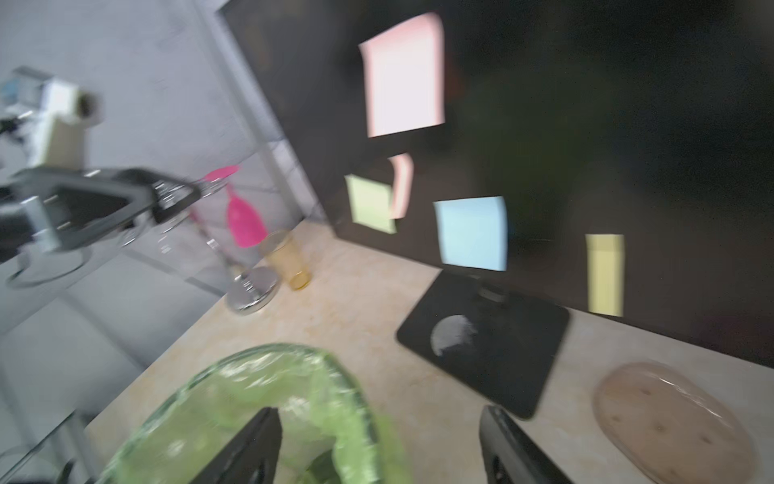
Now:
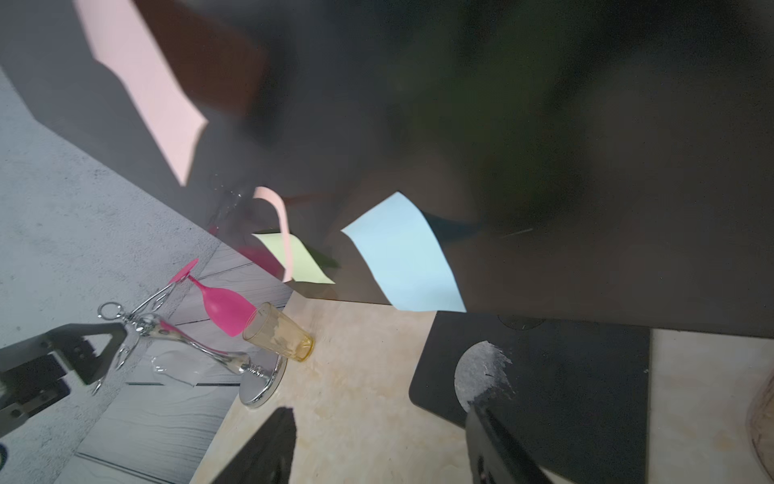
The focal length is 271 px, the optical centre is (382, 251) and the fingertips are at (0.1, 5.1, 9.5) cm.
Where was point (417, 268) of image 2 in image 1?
[478, 238]
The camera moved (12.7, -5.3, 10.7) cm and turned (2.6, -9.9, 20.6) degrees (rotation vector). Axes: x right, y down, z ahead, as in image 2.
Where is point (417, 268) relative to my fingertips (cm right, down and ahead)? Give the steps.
Same point in image 1: (478, 238)
Lens distortion: small
Corrected for the turn = (478, 238) rotated by (-2.6, 9.9, -20.6) degrees = (523, 205)
Disparity in x = 523 - 417 = 106 px
Pixels from centre = 523 - 382 = 141 px
Depth = (focal length * move right - pixels from centre * move ahead) / disparity = (271 * 12.7 - 141 * 10.7) / 106 = (3441.7 - 1508.7) / 106 = 1933 / 106 = 18.2 cm
Right of the camera = (x - centre x) * depth / focal length = (417 - 382) * 18.2 / 271 = 2.4 cm
Down from the camera = (y - centre y) * depth / focal length = (268 - 251) * 18.2 / 271 = 1.1 cm
From the fingertips = (right, down, depth) - fingertips = (2.4, 1.1, 18.2) - (0.1, 5.1, 9.5) = (2.3, -4.0, 8.7) cm
Would the fingertips close on that exact spot? no
